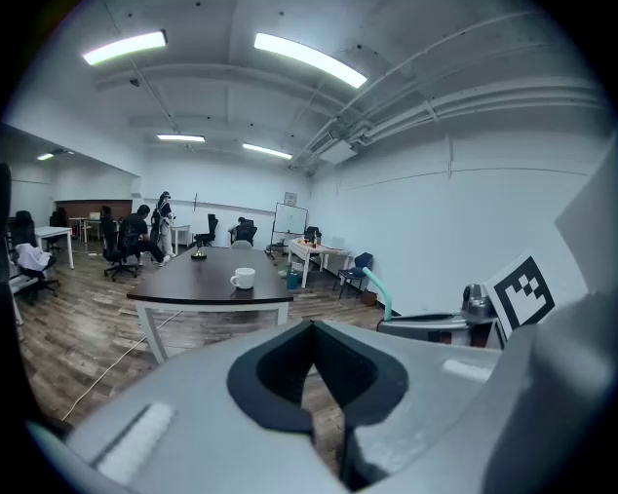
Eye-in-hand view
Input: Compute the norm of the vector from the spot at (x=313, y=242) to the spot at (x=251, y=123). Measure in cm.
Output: The distance is about 309.1 centimeters.
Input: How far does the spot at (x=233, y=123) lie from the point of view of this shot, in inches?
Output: The spot at (x=233, y=123) sits about 101.5 inches away.
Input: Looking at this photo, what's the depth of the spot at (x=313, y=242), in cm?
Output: 293.8 centimeters from the camera.
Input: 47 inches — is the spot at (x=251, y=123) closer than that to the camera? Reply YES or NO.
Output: NO.
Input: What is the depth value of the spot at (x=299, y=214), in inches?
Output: That's 184.4 inches.
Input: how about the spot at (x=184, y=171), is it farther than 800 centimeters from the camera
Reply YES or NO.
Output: NO.
